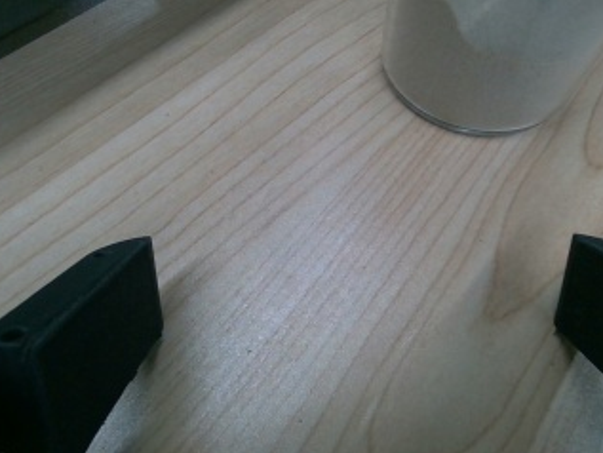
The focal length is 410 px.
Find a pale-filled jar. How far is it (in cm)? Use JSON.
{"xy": [491, 63], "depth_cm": 9.5}
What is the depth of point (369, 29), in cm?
13.3
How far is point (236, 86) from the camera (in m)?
0.122
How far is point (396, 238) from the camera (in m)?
0.102
